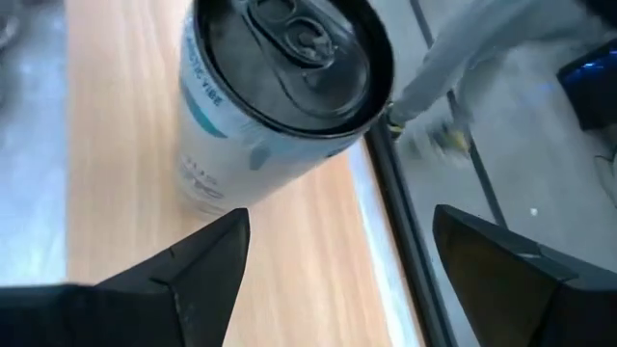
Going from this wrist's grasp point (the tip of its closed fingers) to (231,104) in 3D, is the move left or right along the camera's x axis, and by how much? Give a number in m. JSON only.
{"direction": "left", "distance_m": 0.029}

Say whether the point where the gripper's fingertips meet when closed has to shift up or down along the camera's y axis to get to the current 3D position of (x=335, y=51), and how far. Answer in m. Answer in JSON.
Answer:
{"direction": "up", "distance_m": 0.051}

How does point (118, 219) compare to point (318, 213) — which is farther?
point (318, 213)

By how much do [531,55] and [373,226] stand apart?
8.380ft

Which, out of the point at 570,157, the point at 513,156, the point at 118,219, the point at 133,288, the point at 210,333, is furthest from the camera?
the point at 570,157

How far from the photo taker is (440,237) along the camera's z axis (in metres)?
0.10

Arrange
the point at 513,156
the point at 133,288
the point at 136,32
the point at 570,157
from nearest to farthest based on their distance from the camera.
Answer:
the point at 133,288 < the point at 136,32 < the point at 513,156 < the point at 570,157

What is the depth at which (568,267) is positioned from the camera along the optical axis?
64 mm

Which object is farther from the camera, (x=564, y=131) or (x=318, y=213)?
(x=564, y=131)

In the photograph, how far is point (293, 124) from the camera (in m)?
0.08

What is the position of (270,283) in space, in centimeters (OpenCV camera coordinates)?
(-2.5, 7.4, 20.9)

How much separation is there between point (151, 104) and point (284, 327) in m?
0.17

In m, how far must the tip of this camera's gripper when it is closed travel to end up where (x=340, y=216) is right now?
0.14

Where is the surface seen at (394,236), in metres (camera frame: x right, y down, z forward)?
(0.085, 0.062, 0.306)

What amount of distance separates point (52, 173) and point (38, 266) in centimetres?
6.3

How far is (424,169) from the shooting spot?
148.0 cm

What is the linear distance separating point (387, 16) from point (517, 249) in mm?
1931

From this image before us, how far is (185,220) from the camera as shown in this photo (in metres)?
0.20

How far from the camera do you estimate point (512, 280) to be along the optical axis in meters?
0.07

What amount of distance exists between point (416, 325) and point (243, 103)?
28.7 cm

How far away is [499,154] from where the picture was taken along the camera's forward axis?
1.72m

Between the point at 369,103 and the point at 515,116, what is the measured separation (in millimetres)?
2206

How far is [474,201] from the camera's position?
152.9 cm

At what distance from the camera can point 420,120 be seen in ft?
5.15

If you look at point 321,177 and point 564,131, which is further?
point 564,131

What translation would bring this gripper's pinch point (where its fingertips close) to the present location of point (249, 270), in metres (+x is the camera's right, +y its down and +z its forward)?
(-0.049, 0.046, 0.097)

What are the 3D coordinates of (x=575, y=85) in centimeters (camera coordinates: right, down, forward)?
(181.4, -59.2, 210.6)
